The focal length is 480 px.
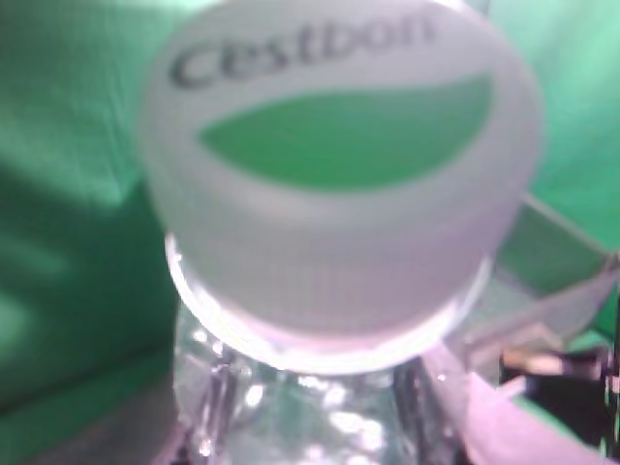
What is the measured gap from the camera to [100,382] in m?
0.642

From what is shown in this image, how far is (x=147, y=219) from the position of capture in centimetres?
61.8

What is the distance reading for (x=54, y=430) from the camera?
1.891 ft

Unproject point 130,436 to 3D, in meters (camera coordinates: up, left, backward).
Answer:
(-0.030, 0.025, -0.067)

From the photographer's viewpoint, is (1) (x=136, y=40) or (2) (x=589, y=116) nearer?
(1) (x=136, y=40)

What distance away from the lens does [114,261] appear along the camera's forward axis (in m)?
0.616

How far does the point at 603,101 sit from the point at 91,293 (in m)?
0.723

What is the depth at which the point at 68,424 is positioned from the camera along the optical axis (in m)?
0.584

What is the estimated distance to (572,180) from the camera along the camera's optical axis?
70.8 centimetres

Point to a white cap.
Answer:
[339, 184]

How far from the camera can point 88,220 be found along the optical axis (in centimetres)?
57.5

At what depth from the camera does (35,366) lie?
0.614m

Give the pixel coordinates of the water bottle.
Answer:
(328, 387)

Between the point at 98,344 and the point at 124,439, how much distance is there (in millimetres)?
661

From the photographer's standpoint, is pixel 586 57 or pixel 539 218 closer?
pixel 539 218

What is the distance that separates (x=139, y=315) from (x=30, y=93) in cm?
32.6

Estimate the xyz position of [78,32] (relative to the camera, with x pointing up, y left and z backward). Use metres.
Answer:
(0.185, 0.232, -0.483)

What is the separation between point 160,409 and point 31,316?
1.979ft

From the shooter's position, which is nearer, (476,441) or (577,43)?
(476,441)
